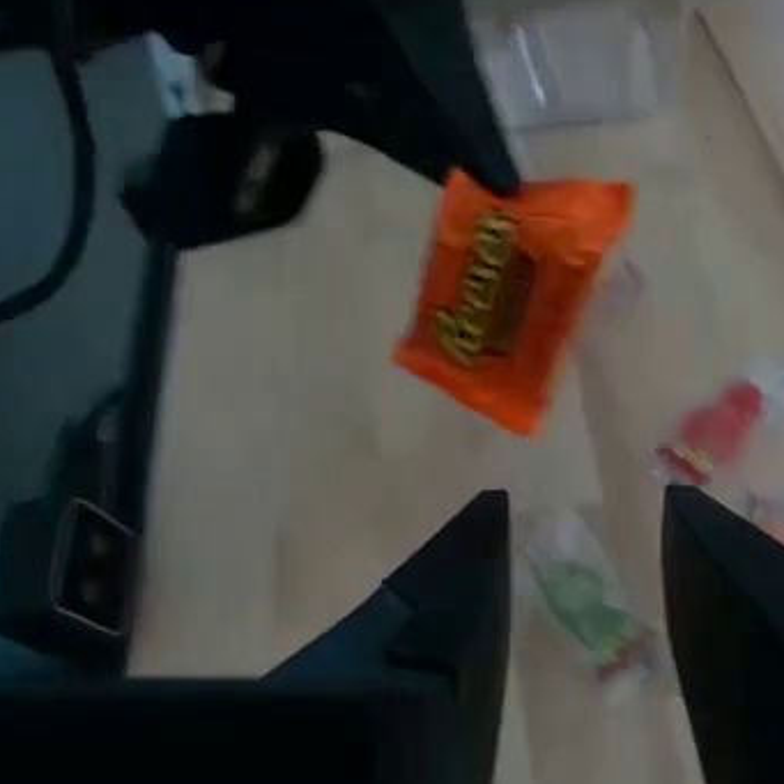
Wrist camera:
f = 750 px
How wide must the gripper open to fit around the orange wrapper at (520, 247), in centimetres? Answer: 4.3
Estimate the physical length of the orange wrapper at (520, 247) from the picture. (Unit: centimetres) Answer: 6.4
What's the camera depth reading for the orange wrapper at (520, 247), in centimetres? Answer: 19.2
